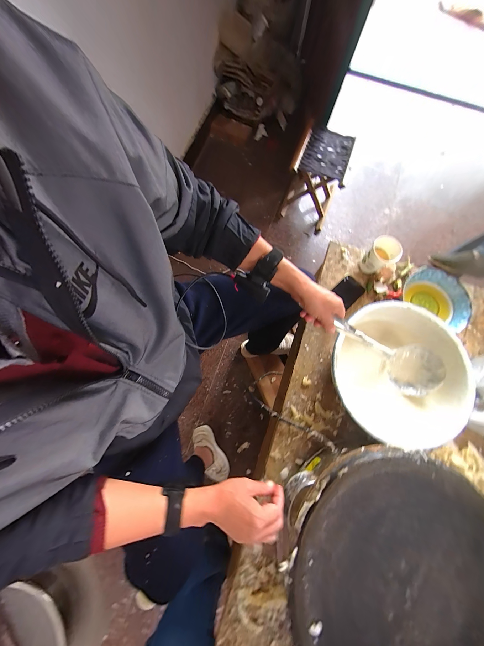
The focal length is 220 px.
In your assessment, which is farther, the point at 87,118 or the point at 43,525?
the point at 43,525

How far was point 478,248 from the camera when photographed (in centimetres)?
86.7

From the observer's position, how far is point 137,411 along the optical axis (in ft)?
0.987

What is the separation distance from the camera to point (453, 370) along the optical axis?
49.1 cm

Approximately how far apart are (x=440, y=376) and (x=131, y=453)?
67.6cm

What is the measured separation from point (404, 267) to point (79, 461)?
2.686ft

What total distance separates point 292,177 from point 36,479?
1512 mm

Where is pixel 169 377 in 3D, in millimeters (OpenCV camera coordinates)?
(-109, 82, 331)

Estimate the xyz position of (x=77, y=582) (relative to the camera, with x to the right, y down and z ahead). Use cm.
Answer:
(-34.1, 53.7, 45.6)

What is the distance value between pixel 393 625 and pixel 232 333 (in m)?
0.528

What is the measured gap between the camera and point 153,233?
0.203 meters

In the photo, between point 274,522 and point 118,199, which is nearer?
point 118,199

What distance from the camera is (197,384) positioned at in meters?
0.455

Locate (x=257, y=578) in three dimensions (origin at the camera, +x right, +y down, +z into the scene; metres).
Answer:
(0.030, 0.511, 0.441)

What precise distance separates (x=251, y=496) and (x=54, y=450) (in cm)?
27.7

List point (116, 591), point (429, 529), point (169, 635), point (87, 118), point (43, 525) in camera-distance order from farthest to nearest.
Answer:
point (116, 591), point (169, 635), point (429, 529), point (43, 525), point (87, 118)

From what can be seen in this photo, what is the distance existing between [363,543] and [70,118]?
0.585 meters

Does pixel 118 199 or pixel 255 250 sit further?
pixel 255 250

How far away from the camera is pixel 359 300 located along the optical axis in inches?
23.91

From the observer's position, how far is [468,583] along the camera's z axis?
329 mm

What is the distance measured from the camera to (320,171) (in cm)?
99.5

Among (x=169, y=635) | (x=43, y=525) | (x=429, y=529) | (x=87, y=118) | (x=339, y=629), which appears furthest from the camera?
(x=169, y=635)

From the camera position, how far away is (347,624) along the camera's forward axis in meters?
0.312
